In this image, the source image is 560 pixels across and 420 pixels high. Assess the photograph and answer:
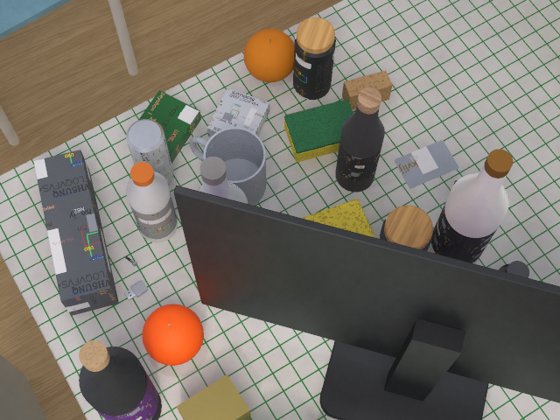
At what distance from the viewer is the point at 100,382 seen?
998mm

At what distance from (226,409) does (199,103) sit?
50.2 cm

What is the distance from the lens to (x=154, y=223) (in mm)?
1249

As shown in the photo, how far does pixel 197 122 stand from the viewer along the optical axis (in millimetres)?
1386

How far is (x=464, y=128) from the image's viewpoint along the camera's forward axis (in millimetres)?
1395

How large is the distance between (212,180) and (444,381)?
454mm

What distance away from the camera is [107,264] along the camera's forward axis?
1.250 metres

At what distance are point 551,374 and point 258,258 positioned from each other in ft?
1.229

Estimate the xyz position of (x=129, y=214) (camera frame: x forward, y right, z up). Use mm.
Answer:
(1334, -225, -7)

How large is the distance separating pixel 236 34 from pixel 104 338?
1.473 meters

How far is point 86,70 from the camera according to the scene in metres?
2.507

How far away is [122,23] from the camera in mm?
2274

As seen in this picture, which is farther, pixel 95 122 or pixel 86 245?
pixel 95 122

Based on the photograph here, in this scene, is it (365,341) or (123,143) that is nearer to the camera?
(365,341)

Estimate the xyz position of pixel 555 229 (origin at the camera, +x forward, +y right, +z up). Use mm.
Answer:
(1329, 411, -29)

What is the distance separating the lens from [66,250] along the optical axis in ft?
4.053

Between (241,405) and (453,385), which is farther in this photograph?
(453,385)
